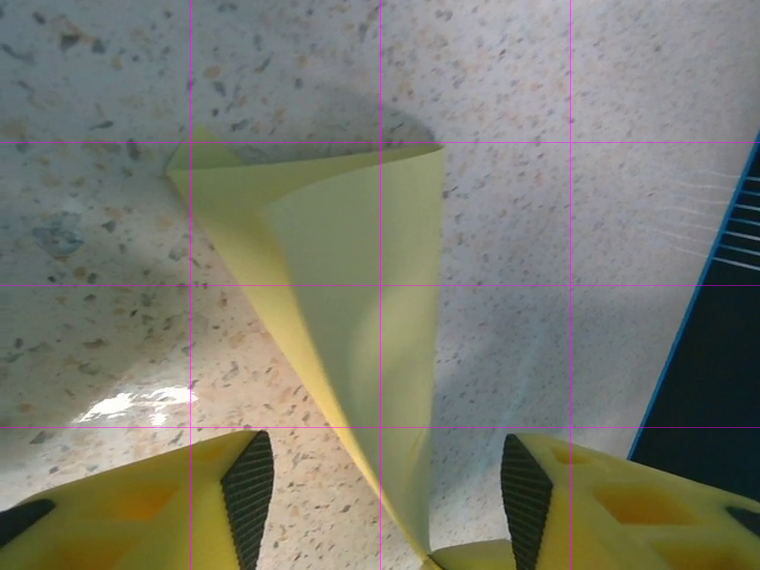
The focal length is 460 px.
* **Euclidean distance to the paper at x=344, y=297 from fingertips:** 4.8 cm
